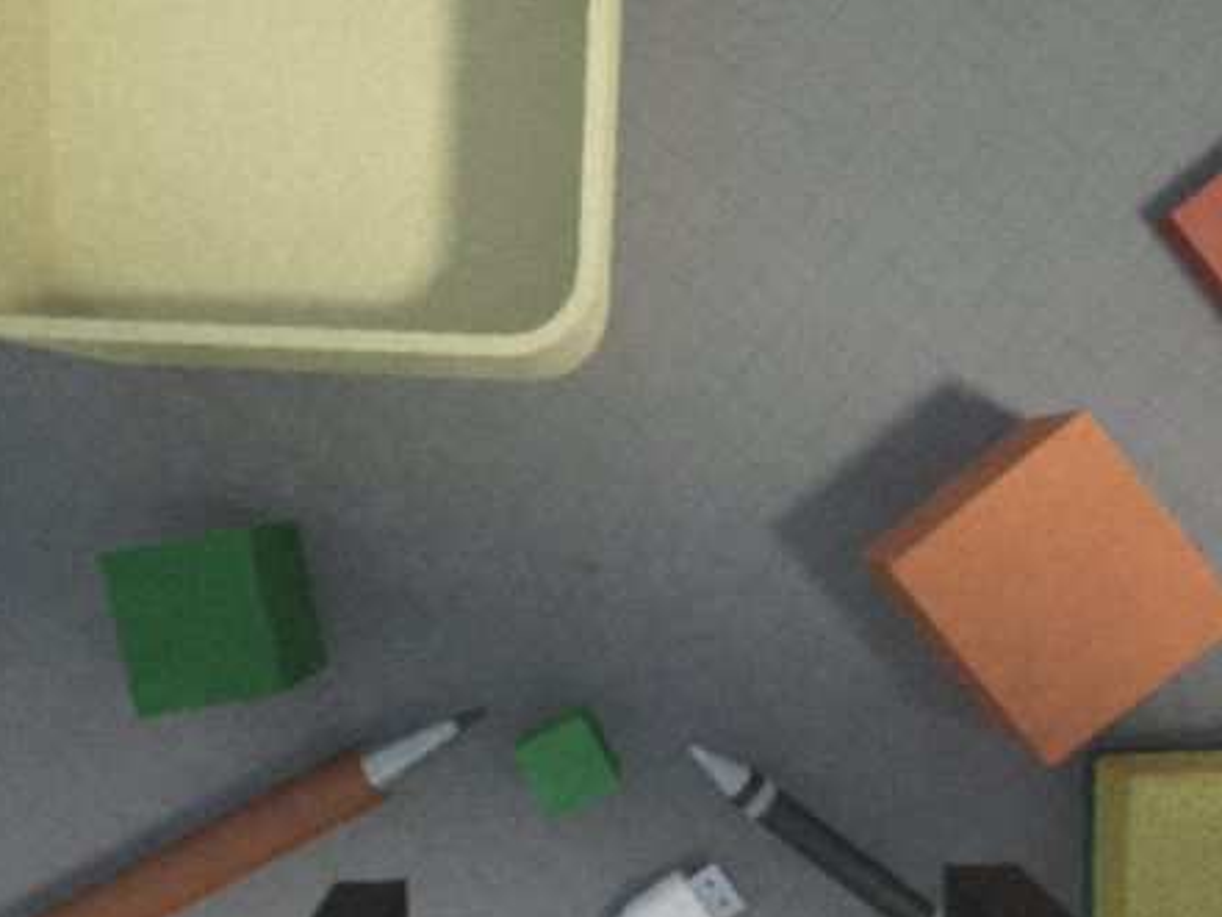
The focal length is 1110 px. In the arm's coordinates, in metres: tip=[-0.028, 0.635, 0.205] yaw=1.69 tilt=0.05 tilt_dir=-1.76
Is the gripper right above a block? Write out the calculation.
Block: pixel (566, 760)
Spot straight below the gripper: (661, 720)
Error right in the picture ≈ -0.023 m
Error up in the picture ≈ -0.005 m
Picture right, in the arm's axes = (cos(yaw), sin(yaw)) = (cos(1.69), sin(1.69)) = (-0.119, 0.993)
Picture up, in the arm's axes = (-sin(yaw), cos(yaw)) = (-0.993, -0.119)
Move = error right · picture right + error up · picture up = -0.023 · (-0.119, 0.993) + (-0.005) · (-0.993, -0.119) = (0.008, -0.022) m
New position = tip + move = (-0.028, 0.635) + (0.008, -0.022) = (-0.020, 0.613) m
Distance to move = √(0.008² + (-0.022)²) = 0.023 m
Lined up (within 0.02 m)? 0.023 ≥ 0.02, so no
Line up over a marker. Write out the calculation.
Marker: pixel (211, 857)
Spot straight below the gripper: (661, 720)
Error right in the picture ≈ -0.112 m
Error up in the picture ≈ -0.030 m
Picture right, in the arm's axes = (cos(yaw), sin(yaw)) = (cos(1.69), sin(1.69)) = (-0.119, 0.993)
Picture up, in the arm's axes = (-sin(yaw), cos(yaw)) = (-0.993, -0.119)
Move = error right · picture right + error up · picture up = -0.112 · (-0.119, 0.993) + (-0.030) · (-0.993, -0.119) = (0.043, -0.108) m
New position = tip + move = (-0.028, 0.635) + (0.043, -0.108) = (0.015, 0.527) m
Distance to move = √(0.043² + (-0.108)²) = 0.116 m
Lined up before moving (within 0.02 m)? 0.116 ≥ 0.02, so no
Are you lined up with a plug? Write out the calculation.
Plug: pixel (677, 915)
Spot straight below the gripper: (661, 720)
Error right in the picture ≈ 0.003 m
Error up in the picture ≈ -0.049 m
Picture right, in the arm's axes = (cos(yaw), sin(yaw)) = (cos(1.69), sin(1.69)) = (-0.119, 0.993)
Picture up, in the arm's axes = (-sin(yaw), cos(yaw)) = (-0.993, -0.119)
Move = error right · picture right + error up · picture up = 0.003 · (-0.119, 0.993) + (-0.049) · (-0.993, -0.119) = (0.048, 0.009) m
New position = tip + move = (-0.028, 0.635) + (0.048, 0.009) = (0.020, 0.644) m
Distance to move = √(0.048² + 0.009²) = 0.049 m
Lined up (within 0.02 m)? 0.049 ≥ 0.02, so no
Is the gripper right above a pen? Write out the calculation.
Pen: pixel (827, 851)
Spot straight below the gripper: (661, 720)
Error right in the picture ≈ 0.040 m
Error up in the picture ≈ -0.032 m
Picture right, in the arm's axes = (cos(yaw), sin(yaw)) = (cos(1.69), sin(1.69)) = (-0.119, 0.993)
Picture up, in the arm's axes = (-sin(yaw), cos(yaw)) = (-0.993, -0.119)
Move = error right · picture right + error up · picture up = 0.040 · (-0.119, 0.993) + (-0.032) · (-0.993, -0.119) = (0.027, 0.044) m
New position = tip + move = (-0.028, 0.635) + (0.027, 0.044) = (-0.001, 0.679) m
Distance to move = √(0.027² + 0.044²) = 0.052 m
Lined up (within 0.02 m)? 0.052 ≥ 0.02, so no
